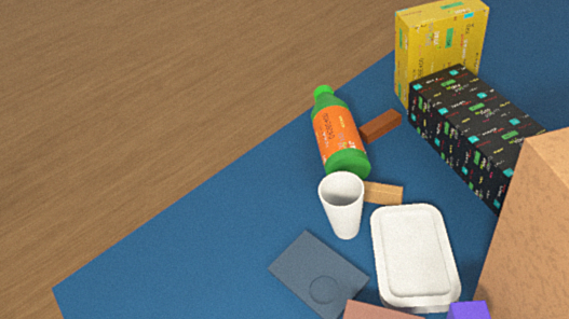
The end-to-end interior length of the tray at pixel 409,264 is 9.8 cm.
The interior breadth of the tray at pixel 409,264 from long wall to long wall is 6.0 cm.
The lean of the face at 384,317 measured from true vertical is 90°.
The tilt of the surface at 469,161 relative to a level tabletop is 90°.
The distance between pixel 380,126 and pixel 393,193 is 12.0 cm.
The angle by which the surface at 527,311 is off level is 90°.
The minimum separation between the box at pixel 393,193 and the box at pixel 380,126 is 8.3 cm.
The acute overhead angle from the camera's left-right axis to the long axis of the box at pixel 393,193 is 20°.
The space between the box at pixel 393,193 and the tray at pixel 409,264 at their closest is 0.8 cm.
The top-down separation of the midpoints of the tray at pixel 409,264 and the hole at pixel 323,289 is 10.0 cm.
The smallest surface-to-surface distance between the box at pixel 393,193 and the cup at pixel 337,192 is 2.4 cm.
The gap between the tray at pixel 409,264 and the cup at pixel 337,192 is 1.2 cm.
